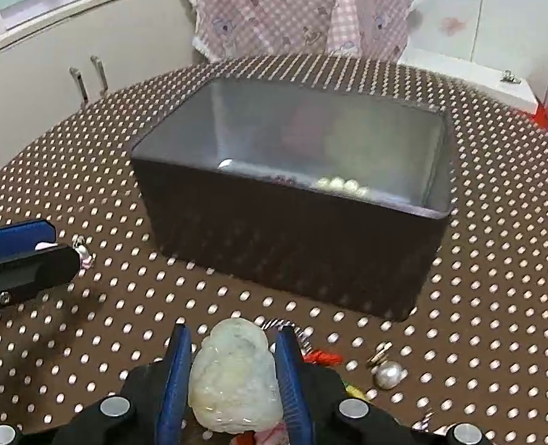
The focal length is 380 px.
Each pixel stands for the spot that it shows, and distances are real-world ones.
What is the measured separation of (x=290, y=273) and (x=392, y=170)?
0.321ft

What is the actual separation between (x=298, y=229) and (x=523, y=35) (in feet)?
5.484

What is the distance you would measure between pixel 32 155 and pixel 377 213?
315mm

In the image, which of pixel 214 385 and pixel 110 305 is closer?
pixel 214 385

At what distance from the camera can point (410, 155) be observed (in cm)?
21.3

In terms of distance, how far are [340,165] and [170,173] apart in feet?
0.383

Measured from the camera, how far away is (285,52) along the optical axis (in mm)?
1008

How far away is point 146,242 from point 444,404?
0.181 m

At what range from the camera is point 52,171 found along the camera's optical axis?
0.279 metres

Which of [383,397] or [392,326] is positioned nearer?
[383,397]

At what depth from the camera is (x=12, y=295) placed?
0.114 m

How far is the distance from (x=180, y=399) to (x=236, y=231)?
94 millimetres

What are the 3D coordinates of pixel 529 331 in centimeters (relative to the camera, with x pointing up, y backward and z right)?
(-5.5, -16.4, 13.8)

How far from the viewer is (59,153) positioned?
0.299m

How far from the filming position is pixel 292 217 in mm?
153

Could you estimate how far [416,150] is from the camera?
0.689ft

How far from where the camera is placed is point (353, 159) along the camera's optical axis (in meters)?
0.231

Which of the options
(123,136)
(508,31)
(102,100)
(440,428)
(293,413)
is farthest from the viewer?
(508,31)

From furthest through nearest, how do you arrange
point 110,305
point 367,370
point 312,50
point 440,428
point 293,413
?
point 312,50 > point 110,305 > point 367,370 > point 440,428 > point 293,413

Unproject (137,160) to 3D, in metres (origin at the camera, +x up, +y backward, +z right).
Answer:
(0.029, -0.162, -0.061)

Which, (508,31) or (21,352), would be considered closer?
(21,352)

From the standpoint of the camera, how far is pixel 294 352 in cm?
10.3

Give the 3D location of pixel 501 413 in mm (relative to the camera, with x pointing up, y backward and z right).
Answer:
(-83, -134, 106)
